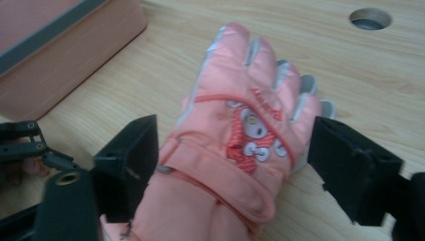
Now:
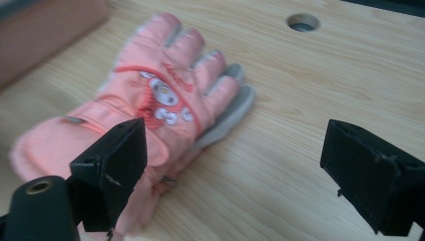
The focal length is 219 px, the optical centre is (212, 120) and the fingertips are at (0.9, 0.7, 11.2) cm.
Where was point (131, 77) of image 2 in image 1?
[217, 109]
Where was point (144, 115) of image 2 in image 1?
[235, 154]
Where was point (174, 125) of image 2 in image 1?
[266, 161]
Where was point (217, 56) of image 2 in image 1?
[291, 69]
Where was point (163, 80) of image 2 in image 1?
[252, 109]
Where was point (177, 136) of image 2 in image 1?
[274, 177]
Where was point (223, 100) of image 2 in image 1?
[311, 125]
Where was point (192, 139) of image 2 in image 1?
[287, 176]
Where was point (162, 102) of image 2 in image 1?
[251, 136]
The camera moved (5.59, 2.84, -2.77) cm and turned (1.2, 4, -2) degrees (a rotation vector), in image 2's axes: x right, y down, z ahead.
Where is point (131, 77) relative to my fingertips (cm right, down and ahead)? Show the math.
Same point in image 1: (217, 109)
Lens distortion: small
Without the rotation = (217, 109) rotated by (-1.2, -4, 2) degrees = (202, 114)
Shift in x = 202 - 131 = 71 px
Pixels from centre = 202 - 212 = -10 px
Depth = (focal length * move right - pixels from centre * move ahead) / shift = (219 * 5.59 - (-10) * (-2.77)) / 71 = (1224.21 - 27.7) / 71 = 1196.51 / 71 = 16.9 cm
Right of the camera = (x - centre x) * depth / focal length = (131 - 212) * 16.9 / 219 = -6.3 cm
Down from the camera = (y - centre y) * depth / focal length = (77 - 120) * 16.9 / 219 = -3.3 cm
From the fingertips = (right, down, depth) - fingertips = (-6.3, -3.3, 16.9) - (0.9, 0.7, 11.2) = (-7.2, -4.0, 5.7) cm
Would the fingertips close on that exact spot? no
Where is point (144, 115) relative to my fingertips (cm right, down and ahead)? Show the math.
Same point in image 1: (235, 154)
Lens distortion: small
Without the rotation = (235, 154) rotated by (-1.2, -4, 2) degrees = (218, 159)
Shift in x = 218 - 144 = 74 px
Pixels from centre = 218 - 212 = 6 px
Depth = (focal length * move right - pixels from centre * move ahead) / shift = (219 * 5.59 - 6 * (-2.77)) / 74 = (1224.21 - (-16.62)) / 74 = 1240.83 / 74 = 16.8 cm
Right of the camera = (x - centre x) * depth / focal length = (144 - 212) * 16.8 / 219 = -5.2 cm
Down from the camera = (y - centre y) * depth / focal length = (115 - 120) * 16.8 / 219 = -0.4 cm
From the fingertips = (right, down, depth) - fingertips = (-5.2, -0.4, 16.8) - (0.9, 0.7, 11.2) = (-6.1, -1.1, 5.6) cm
Would the fingertips close on that exact spot? no
